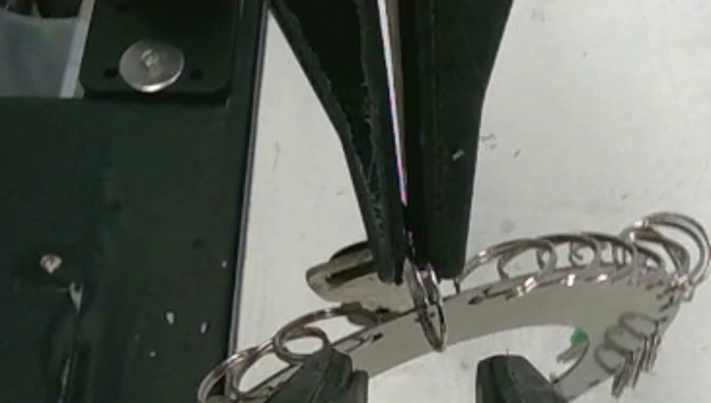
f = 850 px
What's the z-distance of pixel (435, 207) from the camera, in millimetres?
about 142 millimeters
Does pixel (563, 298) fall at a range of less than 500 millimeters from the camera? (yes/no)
yes
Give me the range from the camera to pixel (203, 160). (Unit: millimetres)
about 397 millimeters
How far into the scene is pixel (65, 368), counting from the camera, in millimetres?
about 347 millimeters
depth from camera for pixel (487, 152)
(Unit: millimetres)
about 397 millimeters
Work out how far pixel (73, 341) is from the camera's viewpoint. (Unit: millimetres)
about 353 millimeters
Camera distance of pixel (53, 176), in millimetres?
about 393 millimeters
